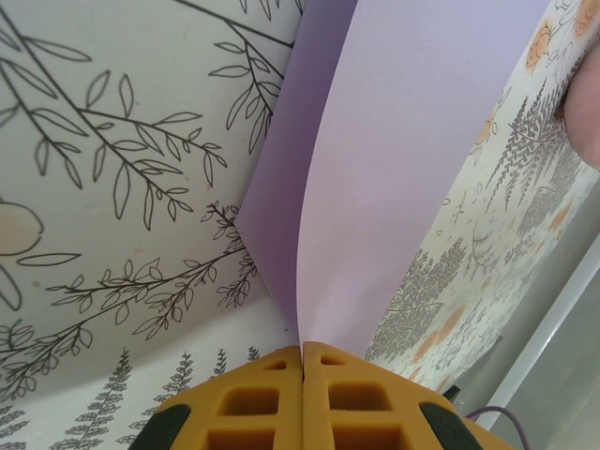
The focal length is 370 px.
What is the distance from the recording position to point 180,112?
2.59 inches

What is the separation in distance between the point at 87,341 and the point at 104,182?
35 mm

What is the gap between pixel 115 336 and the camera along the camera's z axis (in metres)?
0.079

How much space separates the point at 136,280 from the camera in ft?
0.250

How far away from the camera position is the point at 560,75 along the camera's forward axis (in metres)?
0.199

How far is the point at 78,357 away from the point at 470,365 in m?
0.591

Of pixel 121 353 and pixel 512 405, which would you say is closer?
pixel 121 353

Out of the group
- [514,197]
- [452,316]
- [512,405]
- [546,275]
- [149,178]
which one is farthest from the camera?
[512,405]

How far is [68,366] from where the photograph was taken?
0.245 feet

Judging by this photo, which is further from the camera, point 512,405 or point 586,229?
point 512,405

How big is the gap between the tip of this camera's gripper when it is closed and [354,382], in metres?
0.025

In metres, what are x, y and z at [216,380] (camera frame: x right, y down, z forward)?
(-0.016, 0.031, 0.073)

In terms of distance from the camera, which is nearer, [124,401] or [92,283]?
[92,283]

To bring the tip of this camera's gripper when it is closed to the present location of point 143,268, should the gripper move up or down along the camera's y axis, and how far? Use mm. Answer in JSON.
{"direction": "up", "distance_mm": 26}

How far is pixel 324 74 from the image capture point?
0.078 meters

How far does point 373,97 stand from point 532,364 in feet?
2.576

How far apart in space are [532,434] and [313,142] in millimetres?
846

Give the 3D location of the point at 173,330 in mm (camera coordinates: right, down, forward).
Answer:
(-30, 26, 91)

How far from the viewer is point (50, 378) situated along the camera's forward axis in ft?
0.240

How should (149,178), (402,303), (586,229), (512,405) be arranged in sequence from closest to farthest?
(149,178) < (402,303) < (586,229) < (512,405)

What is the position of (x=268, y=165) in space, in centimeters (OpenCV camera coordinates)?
(-0.6, -1.4, 8.5)

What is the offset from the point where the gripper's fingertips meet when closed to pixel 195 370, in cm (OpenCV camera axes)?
(-3.0, 0.6, 1.0)

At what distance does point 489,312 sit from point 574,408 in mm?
403

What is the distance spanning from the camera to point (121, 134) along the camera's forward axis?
6.1 cm

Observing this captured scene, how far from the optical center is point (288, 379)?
0.072 meters

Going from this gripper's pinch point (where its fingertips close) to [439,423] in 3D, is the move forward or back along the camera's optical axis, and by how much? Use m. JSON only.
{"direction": "back", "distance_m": 0.037}

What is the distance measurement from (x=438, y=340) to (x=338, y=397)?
0.266 m
